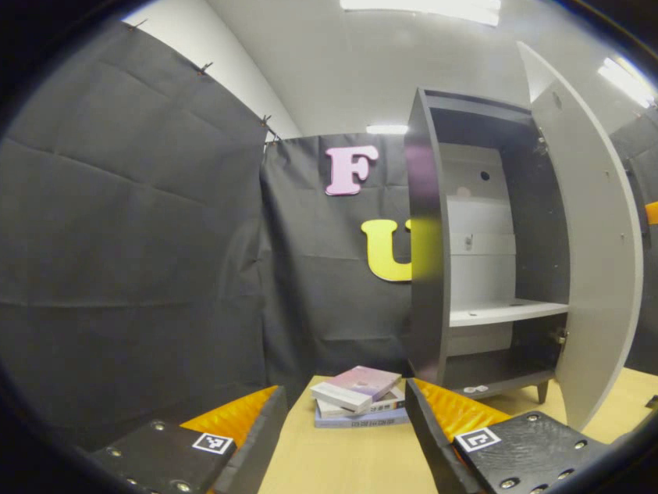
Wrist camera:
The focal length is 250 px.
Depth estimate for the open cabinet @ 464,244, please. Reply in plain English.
Looks like 0.719 m.
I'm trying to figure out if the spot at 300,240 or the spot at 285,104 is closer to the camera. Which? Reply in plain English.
Pretty sure it's the spot at 300,240.
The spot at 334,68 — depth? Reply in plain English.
About 1.852 m from the camera.
